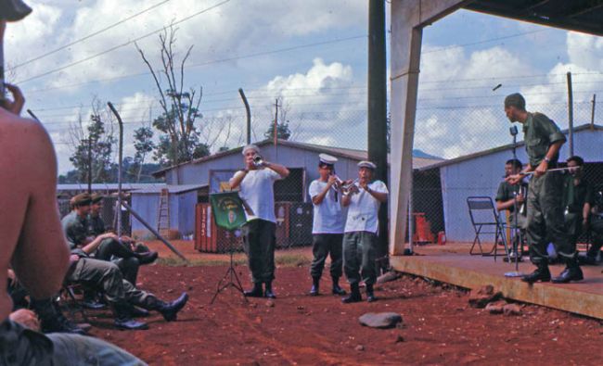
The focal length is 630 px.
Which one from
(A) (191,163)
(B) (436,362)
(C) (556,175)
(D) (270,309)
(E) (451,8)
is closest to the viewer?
(B) (436,362)

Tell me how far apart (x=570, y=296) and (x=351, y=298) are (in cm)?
267

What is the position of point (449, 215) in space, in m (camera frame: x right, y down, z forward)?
(4.98, 1.09, 21.34)

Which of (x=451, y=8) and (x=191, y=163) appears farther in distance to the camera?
(x=191, y=163)

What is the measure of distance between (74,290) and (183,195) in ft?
52.2

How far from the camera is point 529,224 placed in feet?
20.3

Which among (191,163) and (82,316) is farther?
(191,163)

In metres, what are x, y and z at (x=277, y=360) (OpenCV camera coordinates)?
(-0.18, 1.36, 4.84)

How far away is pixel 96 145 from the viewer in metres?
39.5

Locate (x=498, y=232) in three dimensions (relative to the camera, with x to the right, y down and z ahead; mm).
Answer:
(2993, 747, 9625)

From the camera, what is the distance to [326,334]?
5.82 metres

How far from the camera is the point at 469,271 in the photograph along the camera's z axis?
768cm

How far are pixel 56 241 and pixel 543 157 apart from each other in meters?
5.45

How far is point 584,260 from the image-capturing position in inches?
342

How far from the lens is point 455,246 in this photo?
19.1 m

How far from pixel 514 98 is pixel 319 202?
9.67 feet

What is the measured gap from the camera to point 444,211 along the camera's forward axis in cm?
2142

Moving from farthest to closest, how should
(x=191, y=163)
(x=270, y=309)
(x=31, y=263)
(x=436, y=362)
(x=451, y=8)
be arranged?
1. (x=191, y=163)
2. (x=451, y=8)
3. (x=270, y=309)
4. (x=436, y=362)
5. (x=31, y=263)

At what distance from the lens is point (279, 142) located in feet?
78.6

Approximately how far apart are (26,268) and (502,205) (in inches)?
335

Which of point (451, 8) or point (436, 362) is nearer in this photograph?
point (436, 362)

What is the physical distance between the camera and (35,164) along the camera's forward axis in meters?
1.51

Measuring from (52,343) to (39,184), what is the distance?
424mm
